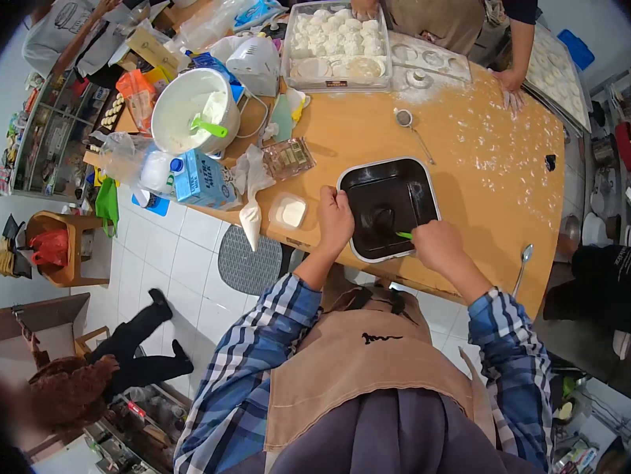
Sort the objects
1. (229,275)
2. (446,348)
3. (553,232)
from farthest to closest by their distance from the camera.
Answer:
(446,348), (229,275), (553,232)

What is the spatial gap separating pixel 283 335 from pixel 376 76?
61.8 centimetres

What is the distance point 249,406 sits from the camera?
0.186 metres

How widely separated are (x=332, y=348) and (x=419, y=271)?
0.360 m

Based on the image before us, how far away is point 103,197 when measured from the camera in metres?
1.331

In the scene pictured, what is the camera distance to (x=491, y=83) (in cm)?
47.9

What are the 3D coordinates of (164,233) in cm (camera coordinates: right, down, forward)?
(-100.8, -2.2, 139.1)

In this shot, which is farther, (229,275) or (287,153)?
(229,275)

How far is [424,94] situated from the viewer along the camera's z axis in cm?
51.5

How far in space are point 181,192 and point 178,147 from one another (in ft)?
0.612

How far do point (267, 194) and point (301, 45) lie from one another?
443 millimetres

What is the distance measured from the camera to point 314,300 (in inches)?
14.65

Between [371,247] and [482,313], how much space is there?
31.3 cm

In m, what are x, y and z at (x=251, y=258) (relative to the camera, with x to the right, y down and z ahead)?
(-0.237, 0.079, 0.880)

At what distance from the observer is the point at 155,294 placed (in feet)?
4.454

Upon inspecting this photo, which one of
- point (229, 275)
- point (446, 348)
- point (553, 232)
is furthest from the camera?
point (446, 348)

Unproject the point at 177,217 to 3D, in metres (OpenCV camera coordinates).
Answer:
(-0.886, -0.124, 1.369)

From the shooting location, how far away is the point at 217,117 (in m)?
0.482

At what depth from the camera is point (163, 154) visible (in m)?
0.395

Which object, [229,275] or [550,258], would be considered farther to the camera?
[229,275]

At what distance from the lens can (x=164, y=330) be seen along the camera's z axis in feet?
4.463

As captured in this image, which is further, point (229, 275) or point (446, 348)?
point (446, 348)

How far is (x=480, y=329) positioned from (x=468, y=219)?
1.054 feet
